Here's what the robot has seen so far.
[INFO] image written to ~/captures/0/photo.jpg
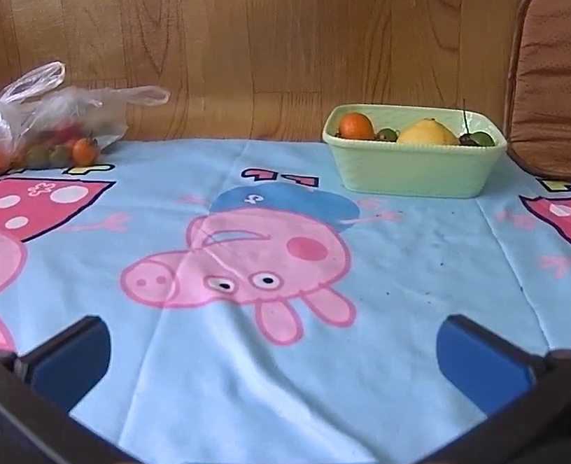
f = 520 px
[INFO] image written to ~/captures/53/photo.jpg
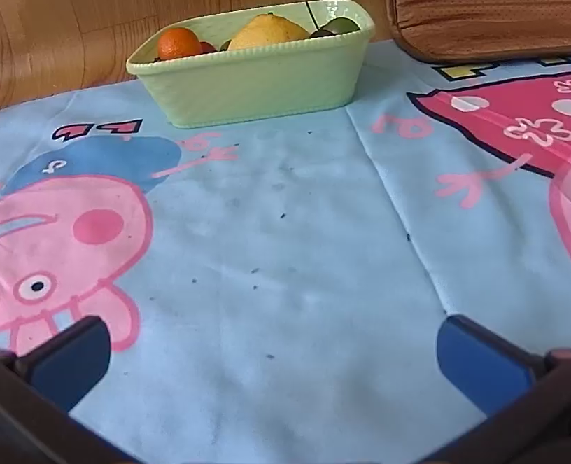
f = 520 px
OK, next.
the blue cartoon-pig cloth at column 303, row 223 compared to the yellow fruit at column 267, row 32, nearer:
blue cartoon-pig cloth
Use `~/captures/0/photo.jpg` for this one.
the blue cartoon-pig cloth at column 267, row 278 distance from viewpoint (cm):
35.6
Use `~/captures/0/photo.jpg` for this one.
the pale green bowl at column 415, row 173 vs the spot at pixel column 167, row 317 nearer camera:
spot at pixel column 167, row 317
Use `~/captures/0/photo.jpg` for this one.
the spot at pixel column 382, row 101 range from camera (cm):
65.6
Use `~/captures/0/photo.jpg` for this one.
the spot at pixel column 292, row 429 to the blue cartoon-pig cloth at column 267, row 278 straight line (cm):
13.2
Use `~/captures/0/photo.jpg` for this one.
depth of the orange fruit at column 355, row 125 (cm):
50.3
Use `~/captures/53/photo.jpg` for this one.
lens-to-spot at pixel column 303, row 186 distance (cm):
27.1
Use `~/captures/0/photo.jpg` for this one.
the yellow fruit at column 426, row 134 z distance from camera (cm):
46.0
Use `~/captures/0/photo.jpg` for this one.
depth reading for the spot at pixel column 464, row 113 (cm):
56.7
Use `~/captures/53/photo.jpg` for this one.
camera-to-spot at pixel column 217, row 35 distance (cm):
45.6
